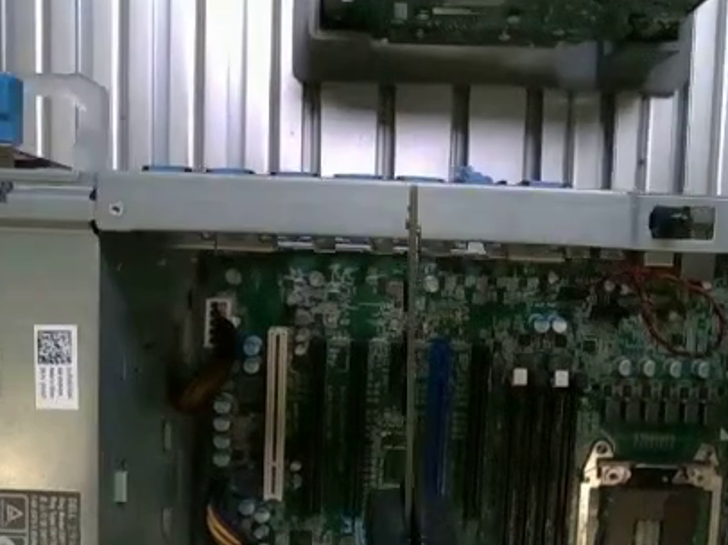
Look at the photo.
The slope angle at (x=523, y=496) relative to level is 2°.
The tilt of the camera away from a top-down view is 3°.
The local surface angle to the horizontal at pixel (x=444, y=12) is 87°.
